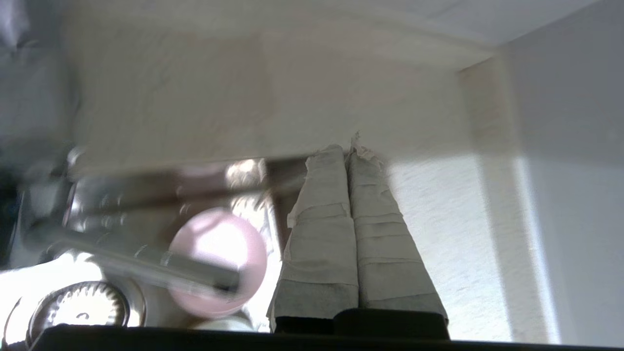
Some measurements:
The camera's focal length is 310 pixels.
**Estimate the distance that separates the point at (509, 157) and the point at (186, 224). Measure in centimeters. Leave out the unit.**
40.5

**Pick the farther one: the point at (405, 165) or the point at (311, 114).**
point at (405, 165)

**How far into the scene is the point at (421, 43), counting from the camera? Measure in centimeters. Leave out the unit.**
30.9

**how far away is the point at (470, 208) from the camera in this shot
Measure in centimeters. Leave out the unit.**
37.2

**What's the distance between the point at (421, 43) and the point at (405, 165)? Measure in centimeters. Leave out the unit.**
12.1

